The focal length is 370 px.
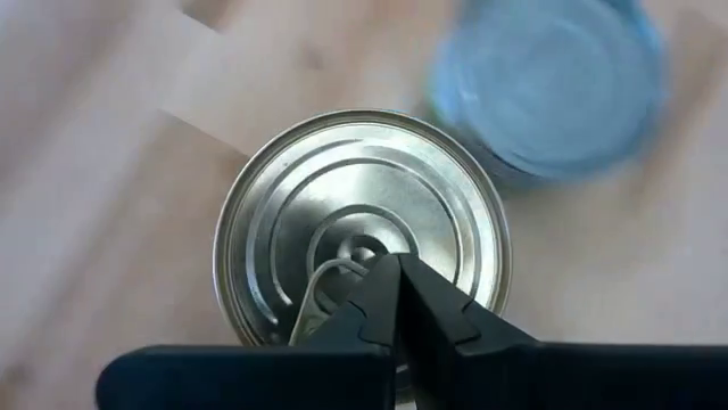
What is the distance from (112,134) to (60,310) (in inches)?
2.50

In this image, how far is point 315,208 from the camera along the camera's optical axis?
133 millimetres

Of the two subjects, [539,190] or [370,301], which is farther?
[539,190]

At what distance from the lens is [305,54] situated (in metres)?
0.140

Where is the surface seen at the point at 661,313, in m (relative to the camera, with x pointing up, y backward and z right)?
(-0.041, -0.144, 0.116)

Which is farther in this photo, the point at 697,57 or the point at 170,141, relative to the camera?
the point at 697,57

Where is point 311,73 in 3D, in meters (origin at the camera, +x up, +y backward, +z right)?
(0.051, -0.139, -0.021)

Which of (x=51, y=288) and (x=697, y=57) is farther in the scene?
(x=697, y=57)

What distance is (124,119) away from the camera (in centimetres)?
13.2

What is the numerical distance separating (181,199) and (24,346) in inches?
2.79

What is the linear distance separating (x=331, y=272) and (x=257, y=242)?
0.093ft

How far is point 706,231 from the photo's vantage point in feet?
0.486

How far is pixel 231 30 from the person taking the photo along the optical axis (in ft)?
0.453

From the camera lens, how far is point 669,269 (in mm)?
145

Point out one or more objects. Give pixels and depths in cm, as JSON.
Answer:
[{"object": "gold pull-tab tin", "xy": [362, 246], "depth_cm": 13.4}]

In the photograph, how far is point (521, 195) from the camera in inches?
5.62

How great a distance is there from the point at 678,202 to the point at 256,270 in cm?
16.8

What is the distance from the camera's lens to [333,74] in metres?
0.140
